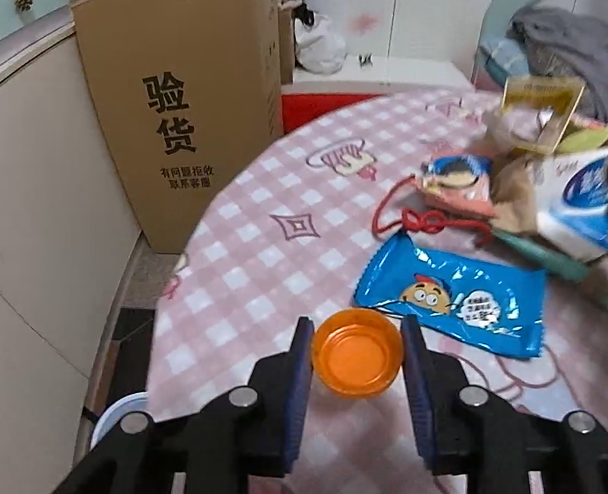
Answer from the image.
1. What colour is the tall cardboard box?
Brown
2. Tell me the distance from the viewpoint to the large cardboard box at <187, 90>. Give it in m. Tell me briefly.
Maybe 0.744 metres.
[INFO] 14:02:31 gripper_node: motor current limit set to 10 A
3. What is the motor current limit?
The motor current limit is 10 A.
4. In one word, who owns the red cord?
I can't tell that from the photo.
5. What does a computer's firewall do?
Filters network traffic
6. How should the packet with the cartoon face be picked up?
Gently, without crushing it
